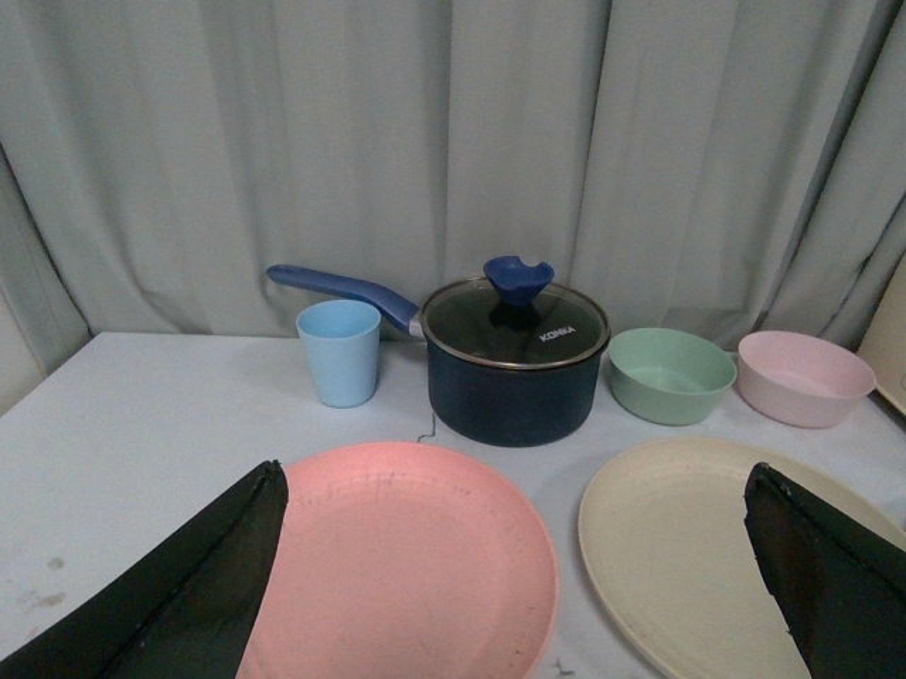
(1) As seen by the hand camera, should the hand move up or down to line up on the cream plate at x=668, y=558?
Solution: That's a move down.
(2) Sideways distance, fingertips to the pink plate at x=416, y=559?
Solution: Close to 3.4 cm left.
(3) The gripper must shift which way to line up with the cream plate at x=668, y=558, left or right?
Solution: Right for the cream plate at x=668, y=558.
(4) In the photo, does the light blue cup appear to the left of the hand? Yes or no?
Solution: Yes
(5) What vertical correction in the tool frame aligns the tool tip with the pink plate at x=416, y=559?
Solution: Move 25.5 cm down.
(6) Going 25 cm along the direction the fingers point: short of the cream plate at x=668, y=558 still? Yes or no?
Solution: No
